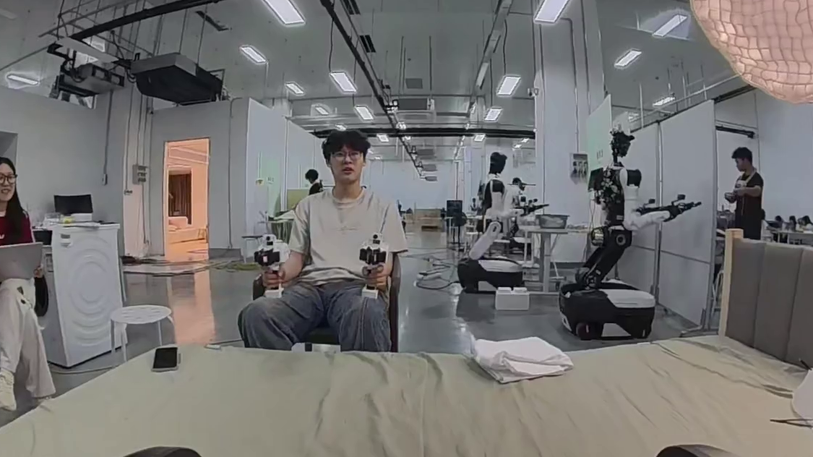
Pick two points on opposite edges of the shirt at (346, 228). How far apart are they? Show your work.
Actual span ≈ 30.5 cm
Edges: (343, 201), (352, 279)
Apparent span = √((352 - 343)² + (279 - 201)²) = 79 px
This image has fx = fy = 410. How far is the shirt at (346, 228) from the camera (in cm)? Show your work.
Distance = focal length · actual span / apparent span = 410 · 30.5 / 79 = 158.3 cm
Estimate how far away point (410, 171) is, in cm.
777.7
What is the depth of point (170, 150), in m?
6.529
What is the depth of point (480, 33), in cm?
731.8
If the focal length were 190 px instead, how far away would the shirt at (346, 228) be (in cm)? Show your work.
Distance = focal length · actual span / apparent span = 190 · 30.5 / 79 = 73.4 cm
